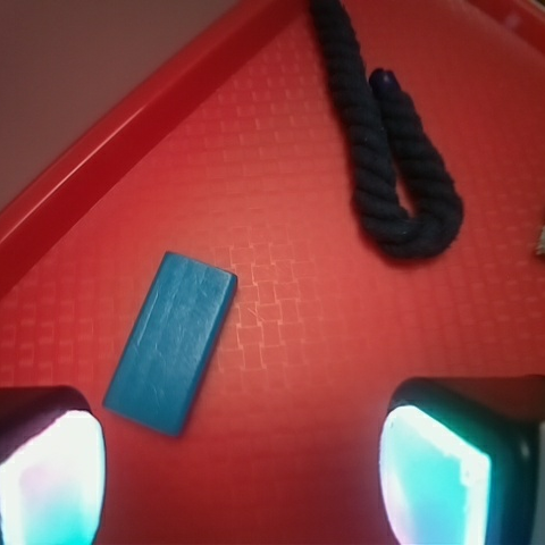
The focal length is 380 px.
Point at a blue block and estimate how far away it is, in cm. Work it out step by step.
Position in the image: (172, 342)
Endpoints: (139, 424), (201, 262)
Size in pixels = √((201 − 139)² + (424 − 262)²) = 173 px
Physical size ≈ 6.2 cm
Depth = focal length × physical size / size in pixels = 380 × 6.2 / 173 = 13.6 cm
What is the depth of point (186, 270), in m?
0.143
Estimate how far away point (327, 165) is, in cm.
17.0
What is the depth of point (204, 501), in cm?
13.7
